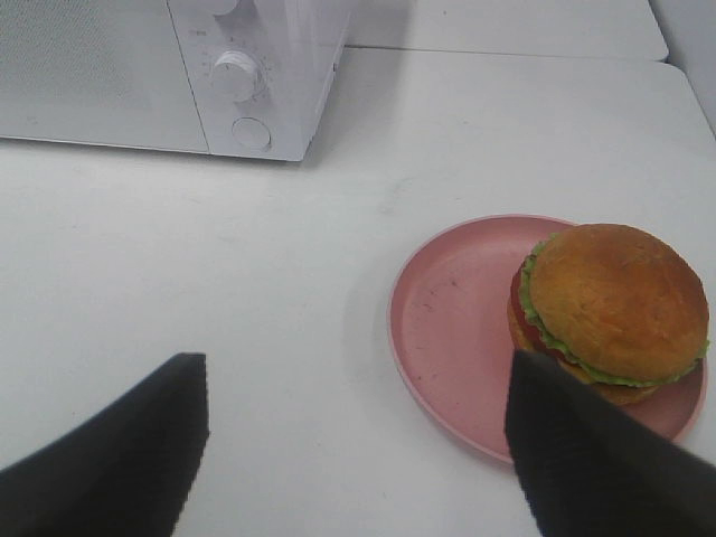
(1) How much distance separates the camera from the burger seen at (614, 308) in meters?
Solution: 0.319 m.
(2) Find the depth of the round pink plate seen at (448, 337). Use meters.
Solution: 0.410 m.
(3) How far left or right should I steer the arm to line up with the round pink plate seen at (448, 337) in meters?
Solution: 0.071 m to the right.
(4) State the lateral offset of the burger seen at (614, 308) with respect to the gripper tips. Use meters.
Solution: 0.149 m to the right.
